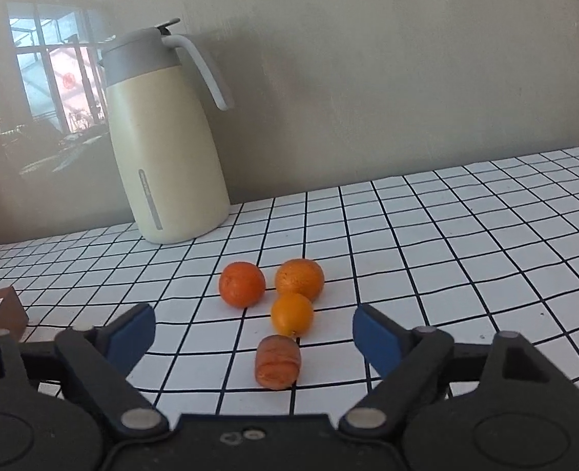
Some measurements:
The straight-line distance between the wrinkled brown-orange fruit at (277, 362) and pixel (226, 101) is 314 millimeters.
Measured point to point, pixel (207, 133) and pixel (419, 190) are 277 millimeters apart.
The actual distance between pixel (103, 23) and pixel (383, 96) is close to 442 millimeters.
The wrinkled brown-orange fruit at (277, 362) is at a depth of 217 millimeters.
